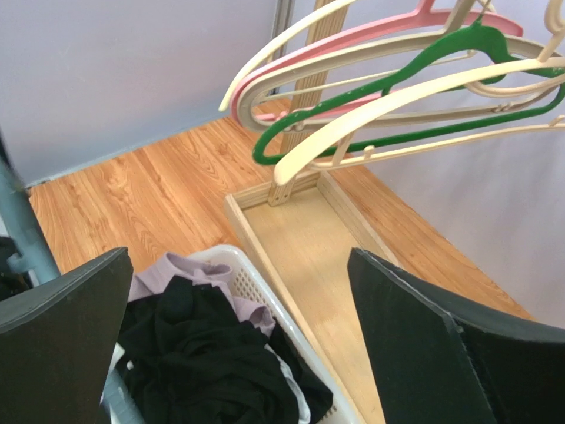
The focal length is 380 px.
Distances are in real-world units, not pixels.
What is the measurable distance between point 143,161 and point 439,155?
628 millimetres

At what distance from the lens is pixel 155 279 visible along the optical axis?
537mm

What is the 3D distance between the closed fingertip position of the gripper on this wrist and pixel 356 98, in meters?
0.296

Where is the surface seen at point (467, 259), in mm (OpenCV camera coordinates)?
(377, 98, 824)

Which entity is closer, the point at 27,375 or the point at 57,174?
the point at 27,375

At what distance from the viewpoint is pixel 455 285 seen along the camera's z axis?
0.778m

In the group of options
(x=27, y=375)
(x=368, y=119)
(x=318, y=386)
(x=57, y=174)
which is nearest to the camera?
(x=27, y=375)

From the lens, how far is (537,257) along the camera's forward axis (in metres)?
0.709

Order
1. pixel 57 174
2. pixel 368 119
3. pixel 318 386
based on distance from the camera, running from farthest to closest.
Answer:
pixel 57 174 → pixel 318 386 → pixel 368 119

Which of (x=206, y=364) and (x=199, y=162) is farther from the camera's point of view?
(x=199, y=162)

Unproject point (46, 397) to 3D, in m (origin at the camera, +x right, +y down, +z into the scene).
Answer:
(-0.053, 0.042, 0.080)

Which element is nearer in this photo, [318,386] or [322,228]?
[318,386]

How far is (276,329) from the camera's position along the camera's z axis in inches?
22.31

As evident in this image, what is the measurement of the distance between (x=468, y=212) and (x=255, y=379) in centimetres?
55.3

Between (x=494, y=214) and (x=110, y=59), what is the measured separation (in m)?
0.799

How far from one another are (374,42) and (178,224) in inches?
20.51

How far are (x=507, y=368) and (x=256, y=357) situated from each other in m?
0.428

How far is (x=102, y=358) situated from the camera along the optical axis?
4.43 inches

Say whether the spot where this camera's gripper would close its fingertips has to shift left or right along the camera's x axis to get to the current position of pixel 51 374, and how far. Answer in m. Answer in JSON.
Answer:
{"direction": "left", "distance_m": 0.036}

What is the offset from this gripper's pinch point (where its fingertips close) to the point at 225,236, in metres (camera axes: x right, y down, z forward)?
(-0.100, 0.032, 0.608)

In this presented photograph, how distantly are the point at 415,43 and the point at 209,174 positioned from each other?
1.832 feet

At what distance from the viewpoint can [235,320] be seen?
53.7 cm

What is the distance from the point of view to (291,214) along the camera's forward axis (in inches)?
32.04

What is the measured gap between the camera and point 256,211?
2.633 feet

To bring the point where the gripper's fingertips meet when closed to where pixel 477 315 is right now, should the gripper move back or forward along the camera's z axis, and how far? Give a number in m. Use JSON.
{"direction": "back", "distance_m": 0.066}

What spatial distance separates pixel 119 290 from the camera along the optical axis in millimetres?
128

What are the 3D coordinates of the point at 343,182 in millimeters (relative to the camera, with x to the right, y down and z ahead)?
(139, -68, 903)
